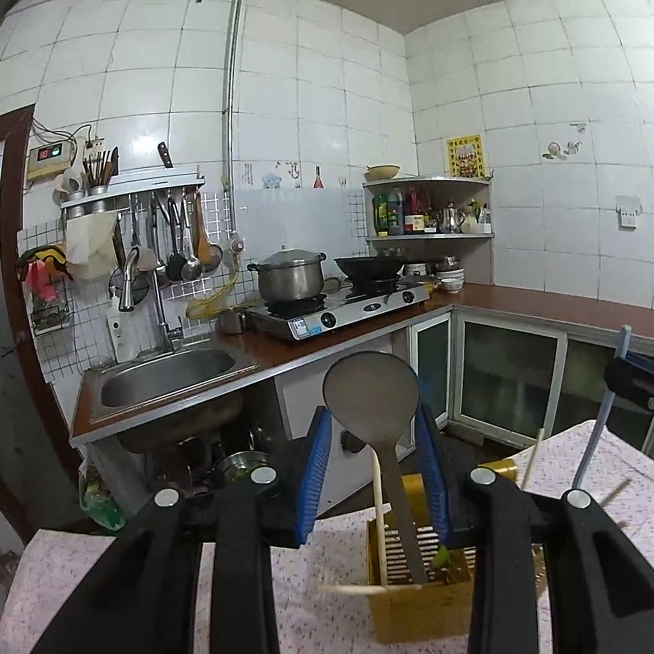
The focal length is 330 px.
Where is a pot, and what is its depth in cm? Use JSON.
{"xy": [288, 274], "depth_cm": 107.5}
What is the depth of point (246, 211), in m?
1.28
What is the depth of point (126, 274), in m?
0.75
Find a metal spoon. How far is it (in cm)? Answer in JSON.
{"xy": [378, 412], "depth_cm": 11.4}
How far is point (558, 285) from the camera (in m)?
1.57
